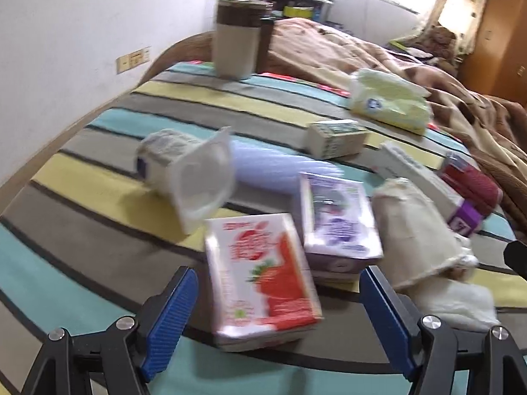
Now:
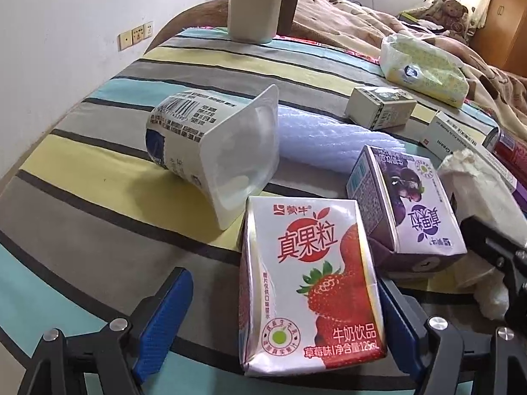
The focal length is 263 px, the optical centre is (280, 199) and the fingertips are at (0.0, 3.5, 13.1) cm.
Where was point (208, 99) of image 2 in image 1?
[179, 137]
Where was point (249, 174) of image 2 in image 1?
[209, 192]
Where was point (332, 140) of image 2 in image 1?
[278, 168]
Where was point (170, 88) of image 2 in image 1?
[157, 122]
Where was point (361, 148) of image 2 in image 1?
[297, 174]
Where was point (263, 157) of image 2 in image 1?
[220, 181]
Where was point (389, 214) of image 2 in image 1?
[308, 224]
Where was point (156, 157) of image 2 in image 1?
[142, 178]
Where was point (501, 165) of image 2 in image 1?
[448, 186]
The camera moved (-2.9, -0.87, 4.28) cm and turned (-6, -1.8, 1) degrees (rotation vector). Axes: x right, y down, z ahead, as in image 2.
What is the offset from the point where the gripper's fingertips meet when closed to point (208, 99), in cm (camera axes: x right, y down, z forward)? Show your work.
Same point in image 1: (179, 137)
Lens distortion: too large to triangulate
Estimated depth: about 12.1 cm
Right of the camera: about -3.6 cm
Down from the camera: about -5.0 cm
From the fingertips = (right, down, depth) - fingertips = (-3.6, -5.0, 12.1) - (0.0, 3.5, 13.1) = (-3.6, -8.5, -1.0) cm
Would closing now pinch that exact spot? no
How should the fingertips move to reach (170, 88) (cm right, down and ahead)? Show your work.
Same point in image 1: (157, 122)
Lens distortion: too large to triangulate
Estimated depth: about 21.6 cm
Right of the camera: about -10.4 cm
Down from the camera: about -10.5 cm
From the fingertips = (right, down, depth) - fingertips = (-10.4, -10.5, 21.6) - (0.0, 3.5, 13.1) = (-10.4, -14.0, 8.5) cm
Would closing now pinch that exact spot? no
